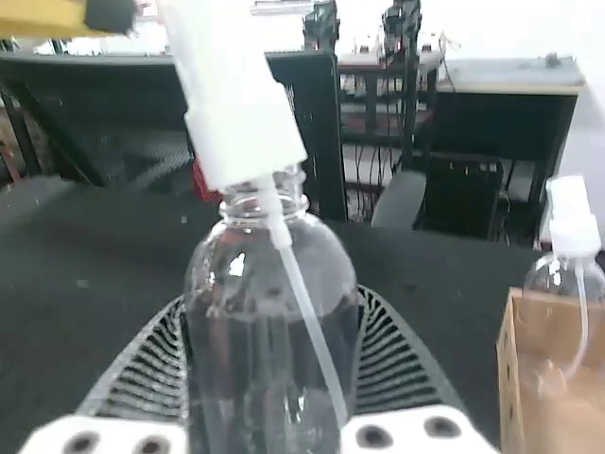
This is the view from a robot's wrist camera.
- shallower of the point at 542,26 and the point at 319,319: The point at 319,319
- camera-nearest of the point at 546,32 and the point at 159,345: The point at 159,345
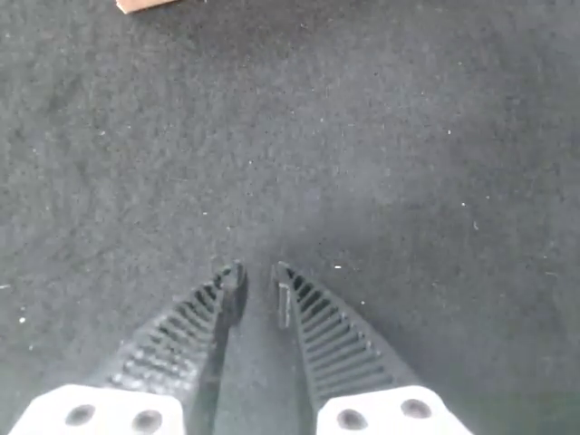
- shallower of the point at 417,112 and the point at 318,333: The point at 318,333
